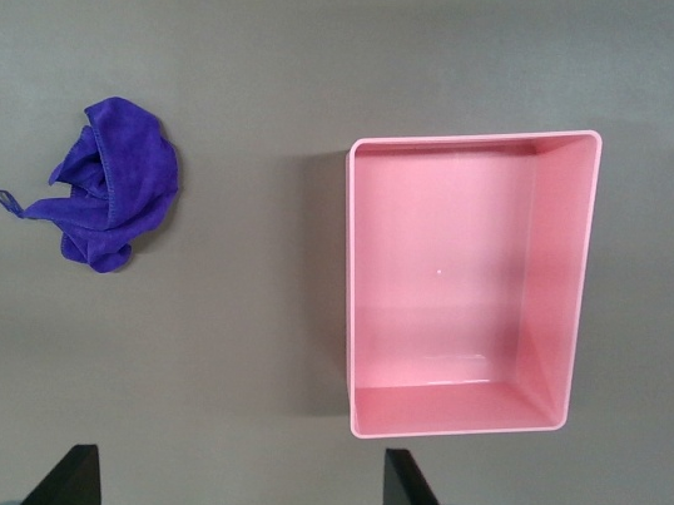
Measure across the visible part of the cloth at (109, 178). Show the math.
Physical size ≈ 15.9 cm
Edge pixels: (60, 227), (160, 128)
Size in pixels = √((160 − 60)² + (227 − 128)²) = 141 px
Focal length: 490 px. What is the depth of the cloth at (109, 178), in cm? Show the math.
Depth = focal length × physical size ÷ size in pixels = 490 × 15.9 ÷ 141 = 55.3 cm
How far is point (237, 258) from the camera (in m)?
0.59
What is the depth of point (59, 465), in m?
0.13
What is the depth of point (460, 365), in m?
0.62
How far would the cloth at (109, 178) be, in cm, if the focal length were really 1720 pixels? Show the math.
Depth = focal length × physical size ÷ size in pixels = 1720 × 15.9 ÷ 141 = 194.0 cm
